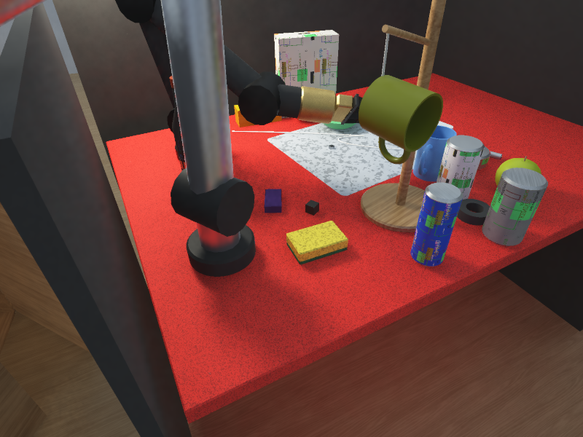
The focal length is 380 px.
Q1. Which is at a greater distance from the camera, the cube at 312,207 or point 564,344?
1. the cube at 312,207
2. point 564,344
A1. 2

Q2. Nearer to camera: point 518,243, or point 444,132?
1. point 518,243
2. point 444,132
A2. 1

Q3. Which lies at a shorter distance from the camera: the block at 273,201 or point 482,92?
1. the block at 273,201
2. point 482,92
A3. 1

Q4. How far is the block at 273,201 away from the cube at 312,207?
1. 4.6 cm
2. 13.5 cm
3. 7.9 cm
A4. 3

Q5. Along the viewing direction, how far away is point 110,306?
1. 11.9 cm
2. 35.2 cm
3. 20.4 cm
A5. 2

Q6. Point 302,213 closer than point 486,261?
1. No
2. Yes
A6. 1

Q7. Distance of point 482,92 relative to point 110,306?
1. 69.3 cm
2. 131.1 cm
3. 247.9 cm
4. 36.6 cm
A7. 2

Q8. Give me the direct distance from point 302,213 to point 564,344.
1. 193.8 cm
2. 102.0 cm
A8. 2

